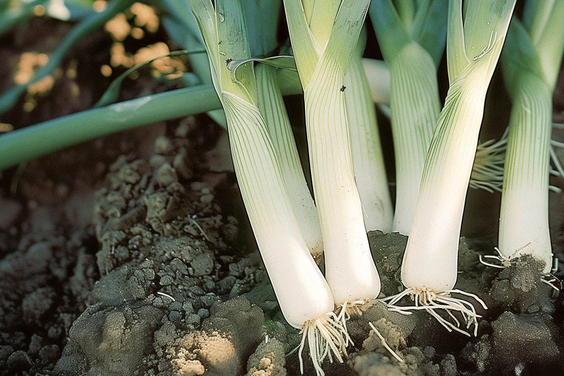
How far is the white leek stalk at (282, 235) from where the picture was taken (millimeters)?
538 millimeters.
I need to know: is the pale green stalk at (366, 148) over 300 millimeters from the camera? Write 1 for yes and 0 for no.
1
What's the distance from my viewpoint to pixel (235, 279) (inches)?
23.0 inches.
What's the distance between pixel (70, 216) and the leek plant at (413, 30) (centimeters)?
28.3 centimeters.
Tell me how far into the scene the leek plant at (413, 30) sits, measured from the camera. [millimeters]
631 millimeters.
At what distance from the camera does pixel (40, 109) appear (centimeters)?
75.6 centimeters.
